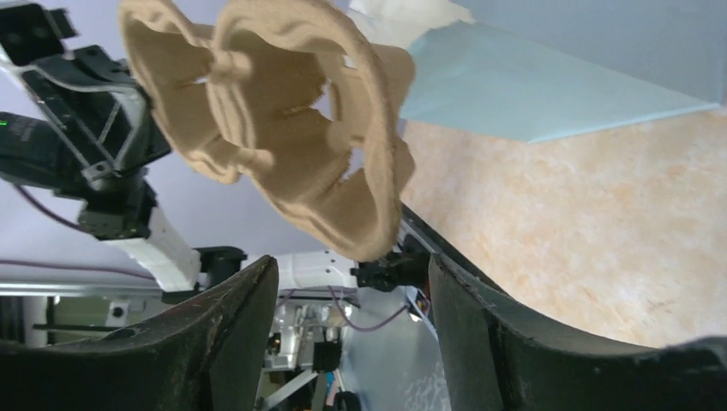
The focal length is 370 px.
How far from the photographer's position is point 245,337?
0.344ft

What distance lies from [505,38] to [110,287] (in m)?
0.96

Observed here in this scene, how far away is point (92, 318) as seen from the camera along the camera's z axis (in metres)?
0.87

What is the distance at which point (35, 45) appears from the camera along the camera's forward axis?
30.2 cm

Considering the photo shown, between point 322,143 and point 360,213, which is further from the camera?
point 322,143

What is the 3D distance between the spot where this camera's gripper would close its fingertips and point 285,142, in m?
0.08

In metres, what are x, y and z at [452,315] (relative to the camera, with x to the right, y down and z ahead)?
(0.027, 0.033, 0.114)

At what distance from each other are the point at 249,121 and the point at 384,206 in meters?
0.09

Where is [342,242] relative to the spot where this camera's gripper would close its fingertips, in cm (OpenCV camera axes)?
(-0.5, -0.5, 1.2)

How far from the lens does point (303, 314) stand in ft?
3.52

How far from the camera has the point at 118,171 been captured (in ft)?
0.97

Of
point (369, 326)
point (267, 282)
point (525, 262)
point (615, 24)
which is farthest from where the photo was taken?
point (369, 326)

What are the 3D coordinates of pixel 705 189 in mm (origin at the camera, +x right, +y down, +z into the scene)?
(284, -15, 305)

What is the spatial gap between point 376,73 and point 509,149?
18.62 inches

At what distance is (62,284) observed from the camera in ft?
2.68

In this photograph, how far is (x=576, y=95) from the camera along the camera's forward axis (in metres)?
0.32

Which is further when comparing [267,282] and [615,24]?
[615,24]

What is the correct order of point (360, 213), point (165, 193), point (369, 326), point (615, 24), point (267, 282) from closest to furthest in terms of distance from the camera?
1. point (267, 282)
2. point (360, 213)
3. point (615, 24)
4. point (165, 193)
5. point (369, 326)

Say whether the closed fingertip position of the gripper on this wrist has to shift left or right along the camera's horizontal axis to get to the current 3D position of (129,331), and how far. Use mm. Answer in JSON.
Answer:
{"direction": "left", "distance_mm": 43}

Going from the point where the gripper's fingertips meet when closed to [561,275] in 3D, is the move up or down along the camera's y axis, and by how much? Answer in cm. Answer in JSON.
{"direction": "down", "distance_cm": 5.8}

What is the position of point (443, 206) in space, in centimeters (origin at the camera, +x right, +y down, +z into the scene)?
(14.6, -0.2, 68.1)

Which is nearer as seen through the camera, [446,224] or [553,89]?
[553,89]

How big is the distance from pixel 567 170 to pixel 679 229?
0.14 meters

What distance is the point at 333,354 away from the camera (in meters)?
1.11

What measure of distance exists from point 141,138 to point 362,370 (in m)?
0.84

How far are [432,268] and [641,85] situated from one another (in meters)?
0.26

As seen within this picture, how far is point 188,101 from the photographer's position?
24.6 centimetres
